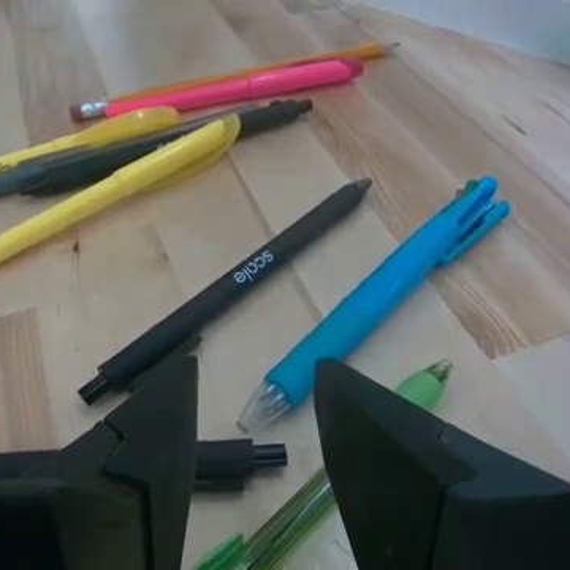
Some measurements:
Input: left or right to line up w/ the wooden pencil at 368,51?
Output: Right
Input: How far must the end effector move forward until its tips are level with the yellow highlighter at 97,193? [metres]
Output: Roughly 0.116 metres
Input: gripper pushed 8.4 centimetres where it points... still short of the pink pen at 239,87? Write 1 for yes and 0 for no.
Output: 1
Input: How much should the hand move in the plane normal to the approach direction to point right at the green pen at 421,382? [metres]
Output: Right: 0.053 metres, then down: 0.025 metres
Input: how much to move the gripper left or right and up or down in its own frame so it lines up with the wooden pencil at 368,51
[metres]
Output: Right: 0.079 metres, then up: 0.079 metres
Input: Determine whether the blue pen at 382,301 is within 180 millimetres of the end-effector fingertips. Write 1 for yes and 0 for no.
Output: 1
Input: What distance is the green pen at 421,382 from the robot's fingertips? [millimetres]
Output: Roughly 70 millimetres
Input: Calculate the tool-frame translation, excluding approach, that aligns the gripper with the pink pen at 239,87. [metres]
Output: Right: 0.004 metres, then up: 0.059 metres
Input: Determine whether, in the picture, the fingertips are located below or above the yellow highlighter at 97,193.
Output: Below
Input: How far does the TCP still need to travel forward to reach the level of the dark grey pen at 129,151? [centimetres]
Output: Roughly 14.2 centimetres
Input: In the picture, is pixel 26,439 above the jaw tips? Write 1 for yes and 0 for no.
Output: 0
